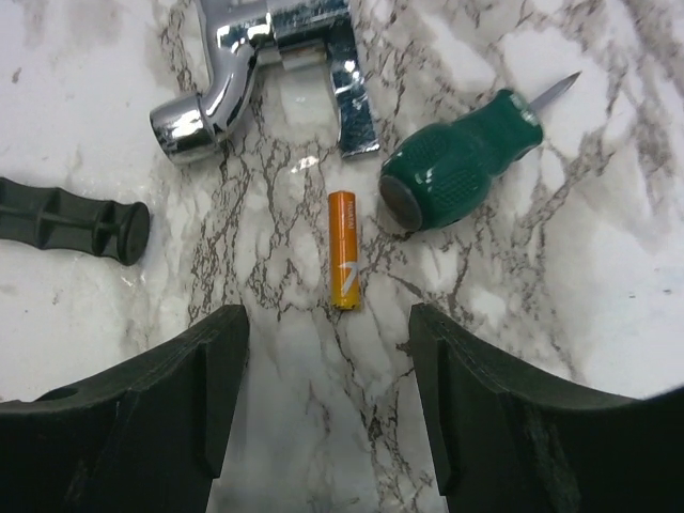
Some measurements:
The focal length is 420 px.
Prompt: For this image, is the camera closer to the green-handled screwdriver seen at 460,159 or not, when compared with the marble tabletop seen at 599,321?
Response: Yes.

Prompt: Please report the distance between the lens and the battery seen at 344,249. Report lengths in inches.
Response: 6 inches.

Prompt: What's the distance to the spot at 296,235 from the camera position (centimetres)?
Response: 16 centimetres.

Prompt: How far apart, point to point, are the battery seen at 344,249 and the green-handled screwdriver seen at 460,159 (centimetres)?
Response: 5 centimetres.

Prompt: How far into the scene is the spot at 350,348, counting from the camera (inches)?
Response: 6 inches.

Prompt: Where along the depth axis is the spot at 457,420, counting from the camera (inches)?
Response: 4 inches.

